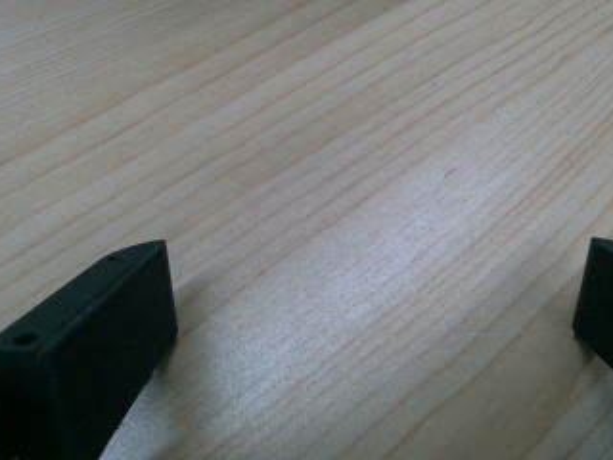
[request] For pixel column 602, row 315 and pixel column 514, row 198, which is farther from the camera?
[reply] Pixel column 514, row 198.
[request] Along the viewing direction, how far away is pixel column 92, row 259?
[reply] It's roughly 9.6 centimeters from the lens.
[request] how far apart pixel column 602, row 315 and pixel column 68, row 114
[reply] It's about 13.6 centimeters.
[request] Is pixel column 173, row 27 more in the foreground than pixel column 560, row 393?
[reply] No
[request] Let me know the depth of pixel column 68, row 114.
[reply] Looks like 11.8 centimeters.
